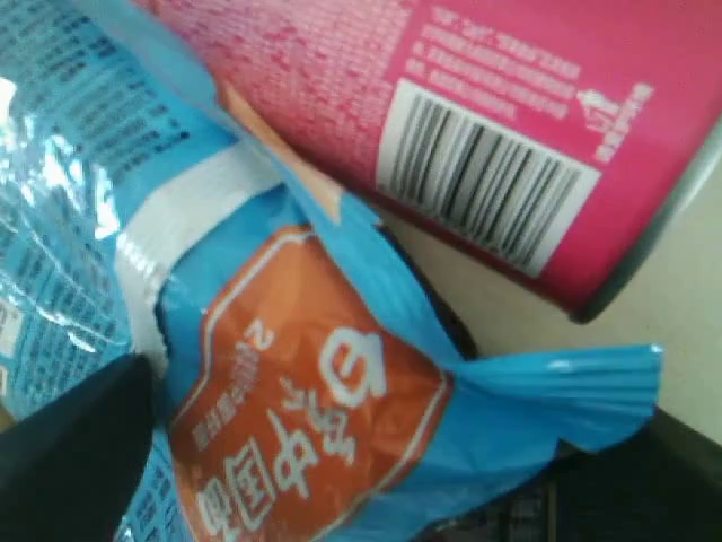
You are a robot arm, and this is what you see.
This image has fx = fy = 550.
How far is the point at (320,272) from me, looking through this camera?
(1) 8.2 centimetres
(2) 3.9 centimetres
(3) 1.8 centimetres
(1) 8.2 centimetres
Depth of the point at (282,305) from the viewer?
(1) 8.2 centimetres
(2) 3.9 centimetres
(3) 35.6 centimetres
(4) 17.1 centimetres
(1) 8.2 centimetres
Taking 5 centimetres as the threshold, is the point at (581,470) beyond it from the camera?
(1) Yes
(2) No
(1) Yes
